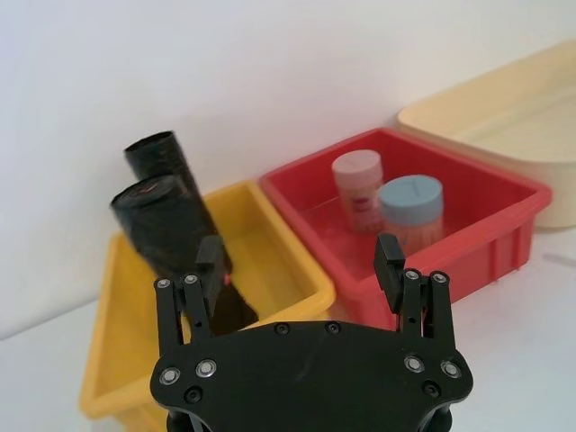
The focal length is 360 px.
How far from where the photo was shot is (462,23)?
474 millimetres

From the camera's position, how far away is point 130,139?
16.10 inches

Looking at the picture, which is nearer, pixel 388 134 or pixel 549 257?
pixel 549 257

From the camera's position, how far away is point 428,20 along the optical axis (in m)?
0.454

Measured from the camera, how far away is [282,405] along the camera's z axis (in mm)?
92

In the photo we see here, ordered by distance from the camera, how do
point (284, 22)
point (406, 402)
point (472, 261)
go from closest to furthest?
point (406, 402), point (472, 261), point (284, 22)

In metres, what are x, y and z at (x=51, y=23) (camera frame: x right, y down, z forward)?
(-0.229, -0.188, 0.341)

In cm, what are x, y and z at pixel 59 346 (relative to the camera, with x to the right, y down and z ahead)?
(-26.0, 14.9, 40.0)

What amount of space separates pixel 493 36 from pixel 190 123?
0.443 meters

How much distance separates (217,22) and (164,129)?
0.431 feet

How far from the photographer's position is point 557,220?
35.2 cm

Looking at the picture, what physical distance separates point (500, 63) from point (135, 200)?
1.817ft

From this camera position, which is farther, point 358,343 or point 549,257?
point 549,257

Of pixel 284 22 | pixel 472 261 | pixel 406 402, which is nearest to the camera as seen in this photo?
pixel 406 402

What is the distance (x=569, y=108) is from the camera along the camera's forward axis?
0.554m

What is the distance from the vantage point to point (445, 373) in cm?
10.2

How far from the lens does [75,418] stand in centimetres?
31.6

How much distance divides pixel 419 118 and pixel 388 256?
0.401m

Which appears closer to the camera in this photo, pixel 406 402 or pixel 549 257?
pixel 406 402

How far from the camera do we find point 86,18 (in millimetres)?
348

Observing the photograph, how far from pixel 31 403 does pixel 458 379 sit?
405 millimetres

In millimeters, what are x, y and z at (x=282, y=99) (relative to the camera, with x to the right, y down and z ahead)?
(-6, -145, 437)

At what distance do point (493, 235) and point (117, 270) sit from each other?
36.9cm
